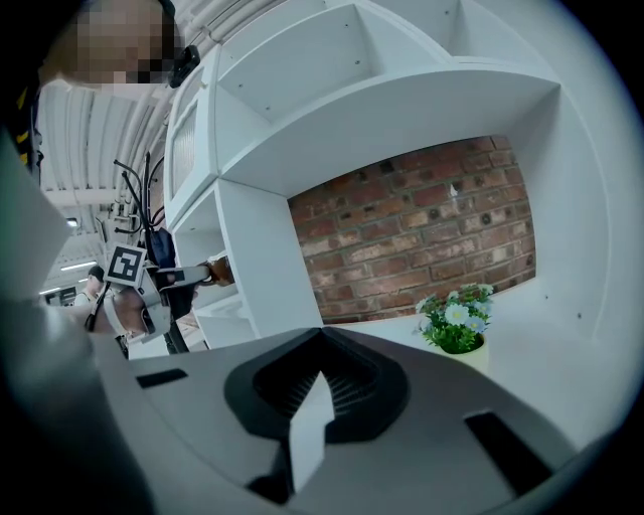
1. Tell me how far into the scene the small flower pot seen at <456, 333> sits, measured from the camera. Round it.
~20 cm.
2. The small flower pot seen at <456, 333> to pixel <330, 136>, how far? Round it.
~41 cm.
3. What is the distance between the camera and pixel <352, 328>? Round it.
~43 cm.
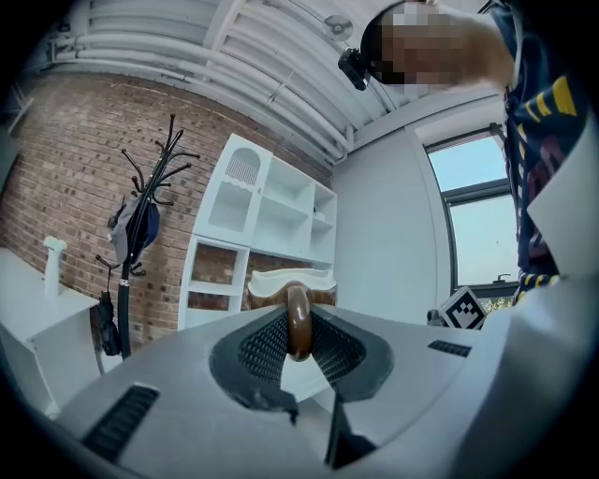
4. Tell me how far into the scene the brown handle seen at <298, 322> sits, measured from the camera. Round it.
~9 cm.
5. Pixel <270, 226> to pixel <305, 325>, how far? Round it.
~104 cm.
6. What is the distance between the camera and pixel <270, 226>? Round it.
~110 cm.
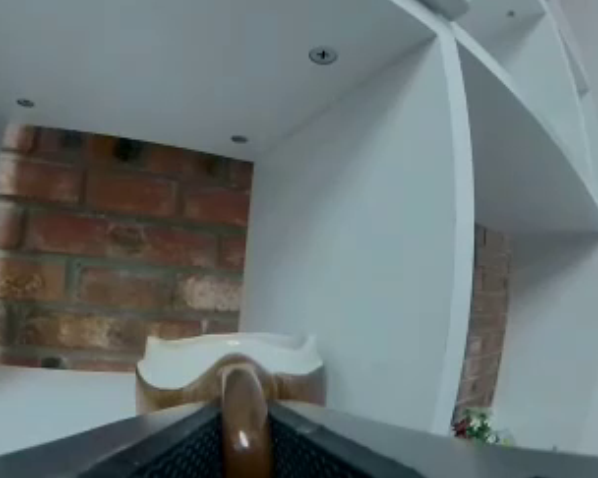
7. Tell me how far into the scene the cup seen at <221, 364> sits, measured from the camera. Round it.
~11 cm.
8. The brown handle seen at <240, 439> to the vertical divider seen at <349, 294>, how far? Round it.
~10 cm.
9. What is the distance between the camera and pixel <187, 262>? Round it.
~36 cm.
